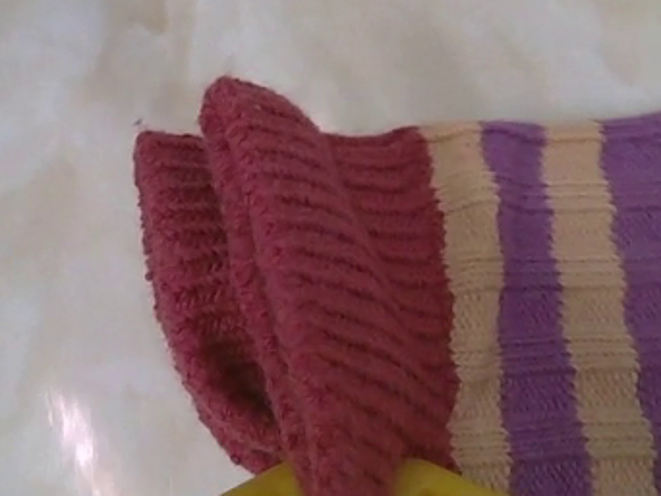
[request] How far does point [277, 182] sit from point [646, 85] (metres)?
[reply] 0.073 m
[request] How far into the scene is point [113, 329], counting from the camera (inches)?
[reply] 5.6 in
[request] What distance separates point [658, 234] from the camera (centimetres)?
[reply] 11.4 cm
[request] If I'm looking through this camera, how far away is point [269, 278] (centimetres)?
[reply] 8.1 cm
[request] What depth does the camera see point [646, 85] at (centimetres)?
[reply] 12.6 cm
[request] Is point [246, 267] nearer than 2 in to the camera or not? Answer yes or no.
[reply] No
